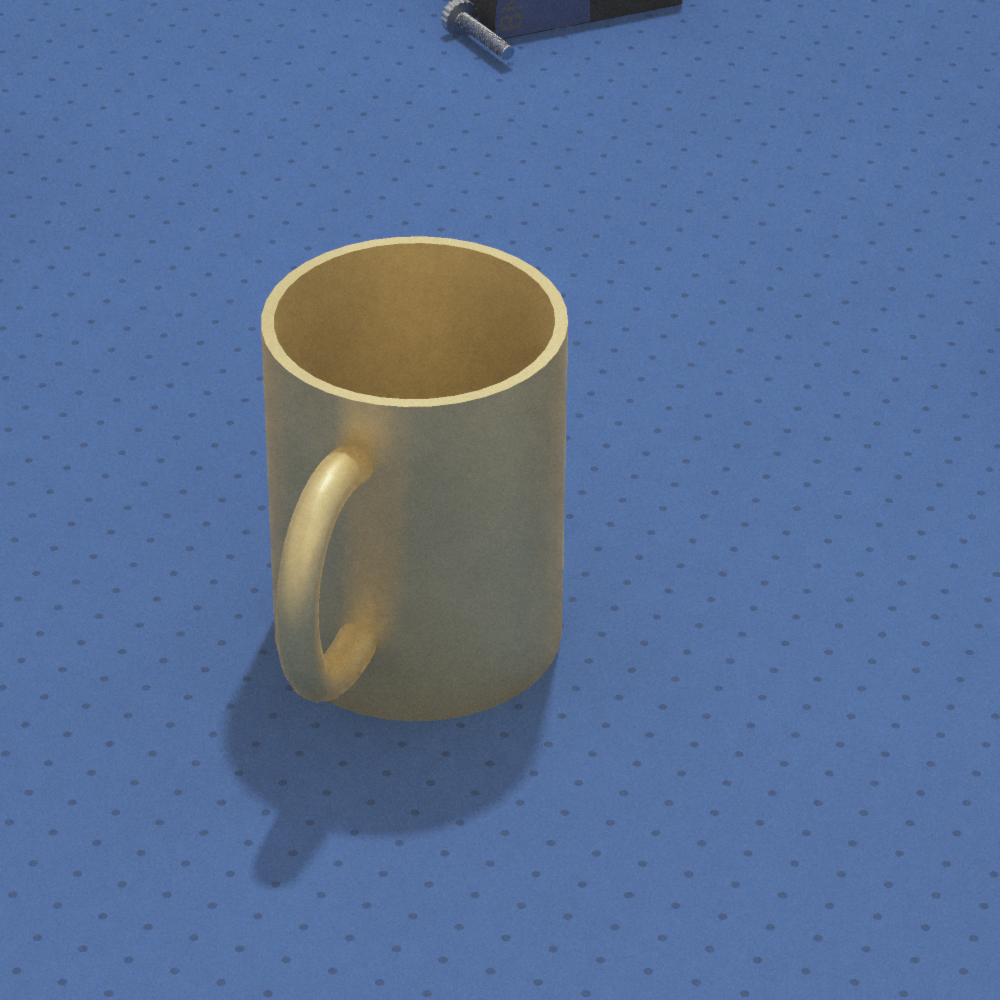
- relative depth the bolt seen at (467, 22) wrt the mug seen at (416, 475): 30.9 cm
- the spot at pixel (577, 981) depth from viewpoint: 77.0 cm
- distance from camera to the spot at pixel (936, 635): 86.9 cm
- the spot at pixel (368, 342) range from camera: 85.6 cm
- measured depth of the spot at pixel (496, 589): 82.5 cm
- measured depth of the spot at pixel (394, 306): 85.2 cm
- viewer distance to the spot at pixel (331, 572): 82.1 cm
